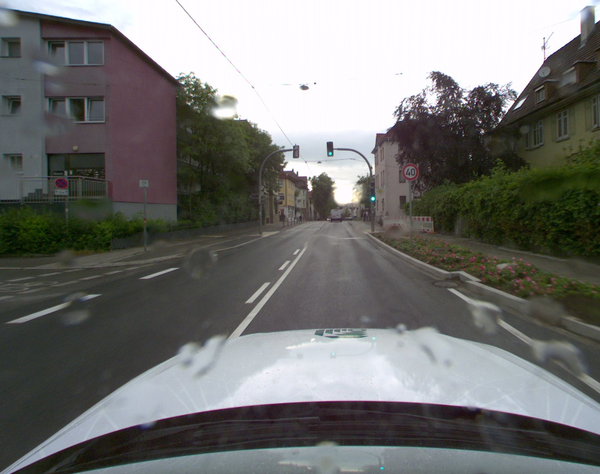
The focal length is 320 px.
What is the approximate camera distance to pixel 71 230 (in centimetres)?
1335

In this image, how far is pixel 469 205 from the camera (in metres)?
12.8

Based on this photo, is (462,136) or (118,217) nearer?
(118,217)

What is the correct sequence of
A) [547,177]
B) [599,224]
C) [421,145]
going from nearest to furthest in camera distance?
[599,224] → [547,177] → [421,145]

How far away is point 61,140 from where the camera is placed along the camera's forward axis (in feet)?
52.4

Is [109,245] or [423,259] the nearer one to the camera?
[423,259]

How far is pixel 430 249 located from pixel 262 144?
90.1ft

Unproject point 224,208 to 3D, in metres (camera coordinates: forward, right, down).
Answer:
(28.72, -6.41, -2.59)

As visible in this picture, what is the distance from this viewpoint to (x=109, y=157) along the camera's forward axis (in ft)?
51.8

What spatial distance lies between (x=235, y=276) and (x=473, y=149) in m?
16.5

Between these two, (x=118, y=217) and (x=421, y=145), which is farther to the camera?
(x=421, y=145)

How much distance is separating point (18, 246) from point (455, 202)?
18749 mm

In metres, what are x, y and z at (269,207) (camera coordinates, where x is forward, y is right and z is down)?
(49.98, -4.40, -4.60)

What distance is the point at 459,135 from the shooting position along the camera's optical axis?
19.8 meters

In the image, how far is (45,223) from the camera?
13.0m

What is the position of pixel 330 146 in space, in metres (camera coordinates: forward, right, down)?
(21.85, 2.28, -6.33)

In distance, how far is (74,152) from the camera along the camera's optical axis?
52.3 feet

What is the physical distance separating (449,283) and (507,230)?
5.67m

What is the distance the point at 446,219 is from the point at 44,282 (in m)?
16.2

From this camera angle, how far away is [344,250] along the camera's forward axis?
1177 cm

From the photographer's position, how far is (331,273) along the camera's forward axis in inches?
299

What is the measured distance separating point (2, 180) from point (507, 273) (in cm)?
2062

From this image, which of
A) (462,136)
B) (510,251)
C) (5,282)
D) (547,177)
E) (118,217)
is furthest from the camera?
(462,136)
